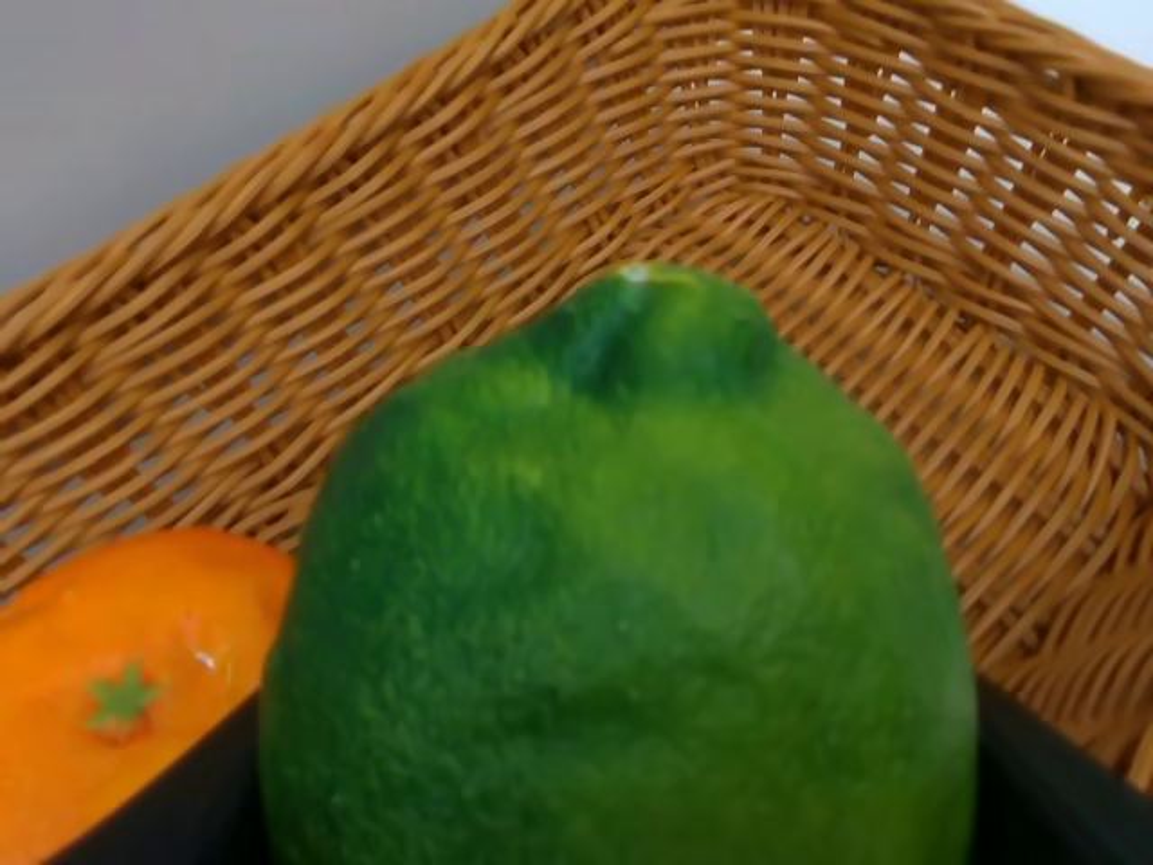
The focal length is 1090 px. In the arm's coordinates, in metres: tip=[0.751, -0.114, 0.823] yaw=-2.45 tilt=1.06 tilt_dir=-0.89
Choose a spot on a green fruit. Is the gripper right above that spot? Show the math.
Green fruit: at (622, 597)
Where the gripper would land: (615, 704)
Offset right in the image ~ -0.003 m
Offset up in the image ~ -0.017 m, ignoring height (the point only appears above the landing spot because of the viewpoint)
Image right, in the arm's axes = (cos(yaw), sin(yaw)) = (cos(-2.45), sin(-2.45)) = (-0.770, -0.638)
Image up, in the arm's axes = (-sin(yaw), cos(yaw)) = (0.638, -0.770)
Move = offset right * image right + offset up * image up = -0.003 * (-0.770, -0.638) + (-0.017) * (0.638, -0.770) = (-0.009, 0.015) m
Target = tip + move = (0.751, -0.114) + (-0.009, 0.015) = (0.742, -0.099) m
Distance to move = sqrt((-0.009)**2 + 0.015**2) = 0.017 m
Lined up (within 0.02 m)? 0.017 < 0.02, so yes
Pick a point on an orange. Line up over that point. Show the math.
Orange: at (116, 692)
Where the gripper would land: (615, 704)
Offset right in the image ~ -0.063 m
Offset up in the image ~ 0.008 m
Image right, in the arm's axes = (cos(yaw), sin(yaw)) = (cos(-2.45), sin(-2.45)) = (-0.770, -0.638)
Image up, in the arm's axes = (-sin(yaw), cos(yaw)) = (0.638, -0.770)
Move = offset right * image right + offset up * image up = -0.063 * (-0.770, -0.638) + 0.008 * (0.638, -0.770) = (0.054, 0.034) m
Target = tip + move = (0.751, -0.114) + (0.054, 0.034) = (0.805, -0.080) m
Distance to move = sqrt(0.054**2 + 0.034**2) = 0.064 m
Lined up before the move (within 0.02 m)? 0.064 >= 0.02, so no
